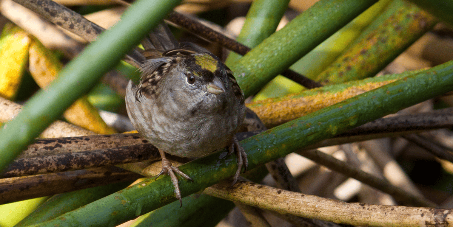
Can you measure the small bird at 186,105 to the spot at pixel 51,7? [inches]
4.6
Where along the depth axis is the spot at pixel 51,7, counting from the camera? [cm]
30.6
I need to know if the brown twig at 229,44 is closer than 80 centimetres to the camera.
yep
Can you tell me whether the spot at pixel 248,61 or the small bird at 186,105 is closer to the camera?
small bird at 186,105
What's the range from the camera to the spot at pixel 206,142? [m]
0.267
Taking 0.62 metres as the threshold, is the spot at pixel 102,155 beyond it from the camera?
nope
